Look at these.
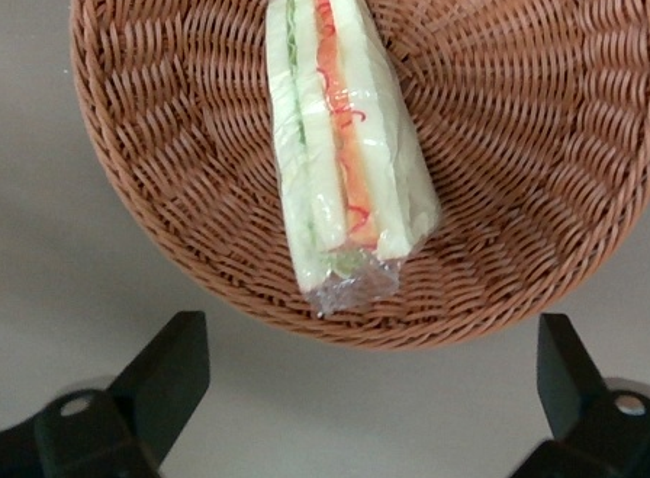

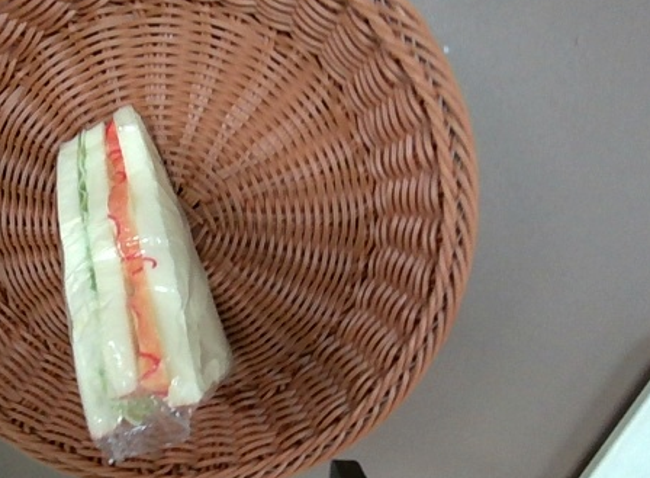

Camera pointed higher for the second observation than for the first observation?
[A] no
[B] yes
[B]
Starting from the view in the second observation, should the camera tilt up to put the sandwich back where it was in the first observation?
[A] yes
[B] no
[B]
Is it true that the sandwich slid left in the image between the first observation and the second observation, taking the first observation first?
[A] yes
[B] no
[A]
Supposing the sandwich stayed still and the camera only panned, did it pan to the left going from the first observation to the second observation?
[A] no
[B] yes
[A]
